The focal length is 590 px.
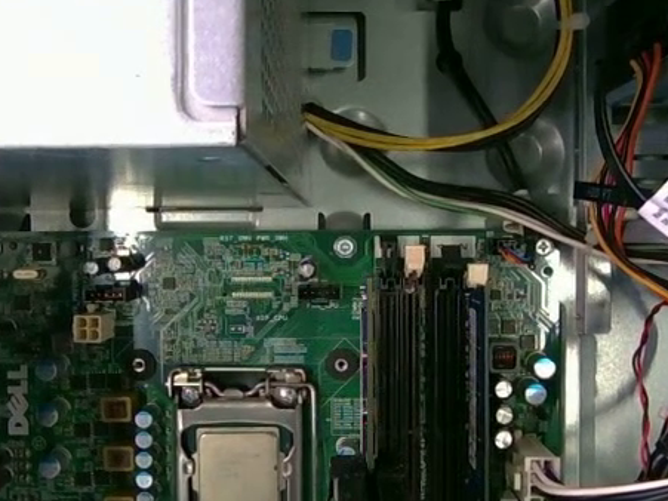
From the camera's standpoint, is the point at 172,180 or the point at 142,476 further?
the point at 142,476

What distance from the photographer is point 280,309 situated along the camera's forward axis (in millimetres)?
216

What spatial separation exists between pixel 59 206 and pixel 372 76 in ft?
0.411

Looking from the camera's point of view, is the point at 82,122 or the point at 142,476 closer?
the point at 82,122

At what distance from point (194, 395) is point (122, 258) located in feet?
0.185

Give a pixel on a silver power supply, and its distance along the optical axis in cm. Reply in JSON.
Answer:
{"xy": [27, 21], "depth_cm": 7.4}

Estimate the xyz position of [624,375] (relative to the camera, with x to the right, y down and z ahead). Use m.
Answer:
(0.111, 0.048, 0.224)

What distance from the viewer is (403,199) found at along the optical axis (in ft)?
0.728

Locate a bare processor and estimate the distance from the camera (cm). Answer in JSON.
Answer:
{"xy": [236, 470], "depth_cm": 21.2}

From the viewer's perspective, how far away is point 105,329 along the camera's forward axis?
0.209 metres

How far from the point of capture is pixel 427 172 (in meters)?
0.218

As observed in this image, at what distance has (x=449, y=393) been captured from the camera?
20.9 centimetres

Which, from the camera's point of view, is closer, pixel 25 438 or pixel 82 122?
pixel 82 122

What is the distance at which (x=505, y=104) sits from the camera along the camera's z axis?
0.223m

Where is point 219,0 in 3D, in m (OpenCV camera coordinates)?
(-0.014, -0.031, 0.073)

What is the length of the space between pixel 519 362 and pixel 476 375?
20 mm

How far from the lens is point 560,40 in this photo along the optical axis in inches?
6.85

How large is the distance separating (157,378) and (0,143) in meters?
0.156

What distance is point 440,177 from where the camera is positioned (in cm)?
21.9
